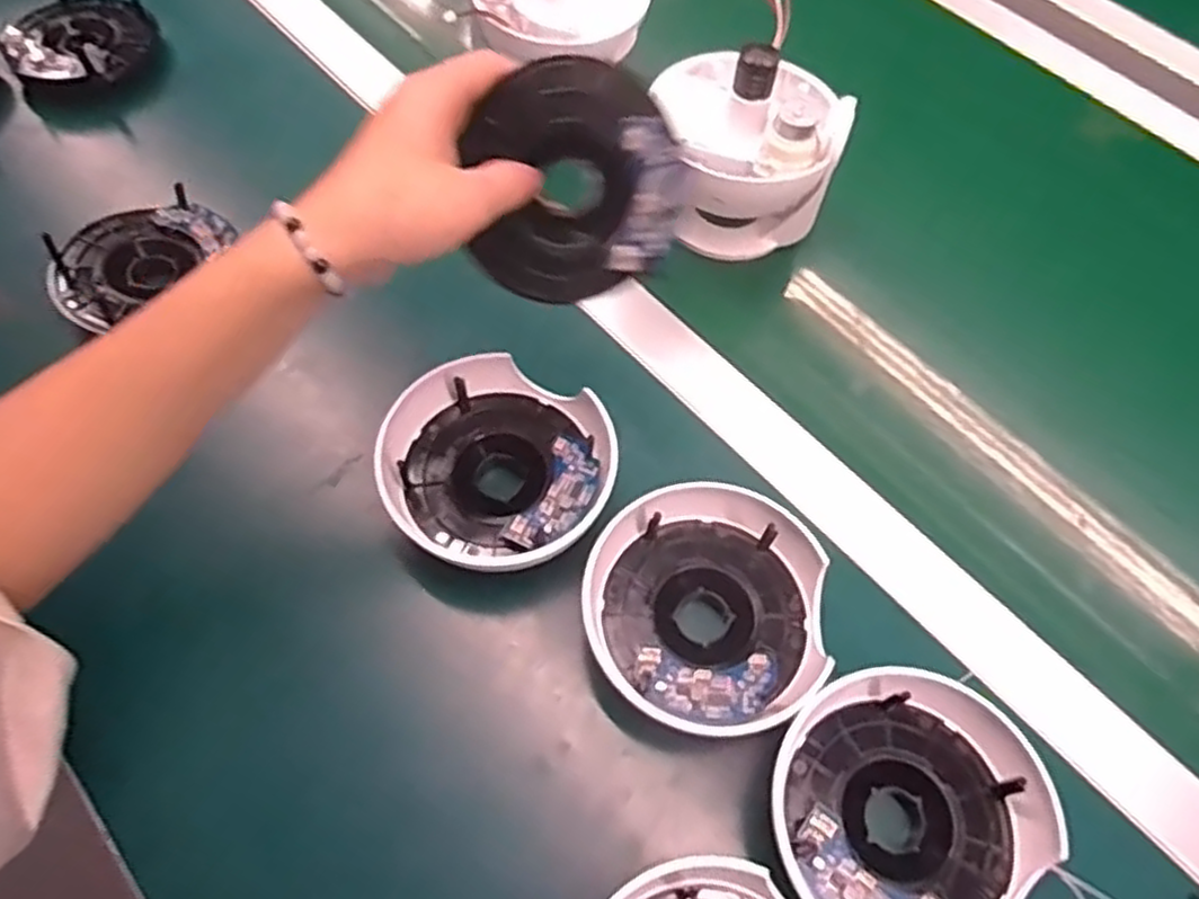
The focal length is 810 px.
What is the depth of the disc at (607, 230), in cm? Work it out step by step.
Opposite edges: (570, 55), (570, 304)
Physical size ~ 10.9 cm
Apparent size = 304 - 55 = 249 px
Distance = focal length * physical size / apparent size = 810 * 10.9 / 249 = 35.5 cm
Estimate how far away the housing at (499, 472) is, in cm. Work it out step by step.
Opposite edges: (373, 462), (618, 462)
Physical size ~ 12.6 cm
Apparent size = 618 - 373 = 245 px
Distance = focal length * physical size / apparent size = 810 * 12.6 / 245 = 41.7 cm
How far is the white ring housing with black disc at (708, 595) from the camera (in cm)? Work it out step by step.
Opposite edges: (709, 481), (711, 738)
Physical size ~ 12.4 cm
Apparent size = sqrt((711 - 709)**2 + (738 - 481)**2) = 257 px
Distance = focal length * physical size / apparent size = 810 * 12.4 / 257 = 39.1 cm
